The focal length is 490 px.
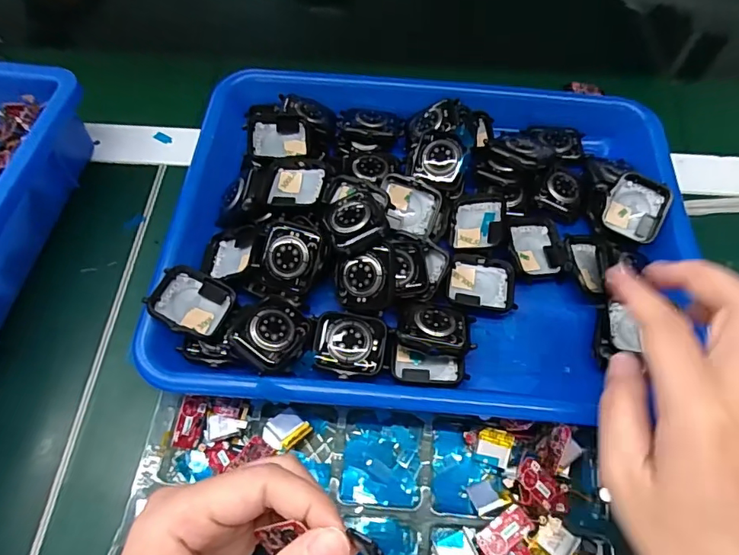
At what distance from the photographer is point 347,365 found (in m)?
0.270

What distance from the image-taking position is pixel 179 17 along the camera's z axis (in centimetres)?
153.3

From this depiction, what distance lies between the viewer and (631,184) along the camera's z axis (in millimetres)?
326

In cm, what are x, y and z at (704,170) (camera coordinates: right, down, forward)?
(29.5, -9.4, 43.4)

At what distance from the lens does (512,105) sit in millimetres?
383

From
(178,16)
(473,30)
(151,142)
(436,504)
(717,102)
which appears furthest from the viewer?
(178,16)

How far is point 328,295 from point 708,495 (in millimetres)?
207

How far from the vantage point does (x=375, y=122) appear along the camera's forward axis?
1.177 feet

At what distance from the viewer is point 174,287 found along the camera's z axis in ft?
0.930

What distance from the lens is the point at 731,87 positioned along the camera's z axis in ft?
3.218

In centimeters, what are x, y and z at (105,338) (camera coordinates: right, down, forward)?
(-16.9, 3.9, 31.5)

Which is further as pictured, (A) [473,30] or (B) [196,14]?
(B) [196,14]

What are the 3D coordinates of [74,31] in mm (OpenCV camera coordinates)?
(-828, -689, 1379)

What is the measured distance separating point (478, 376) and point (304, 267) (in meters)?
0.118

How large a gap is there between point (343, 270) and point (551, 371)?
13.4 centimetres

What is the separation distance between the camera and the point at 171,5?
1.498 m

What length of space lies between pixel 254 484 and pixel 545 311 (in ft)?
0.672

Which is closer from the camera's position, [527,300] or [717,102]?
[527,300]

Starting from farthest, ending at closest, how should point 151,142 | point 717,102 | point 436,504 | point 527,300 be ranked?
point 717,102, point 151,142, point 527,300, point 436,504

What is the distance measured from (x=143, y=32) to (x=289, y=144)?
1490 mm

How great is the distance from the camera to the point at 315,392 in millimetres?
260

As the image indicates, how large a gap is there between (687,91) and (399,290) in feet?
3.309
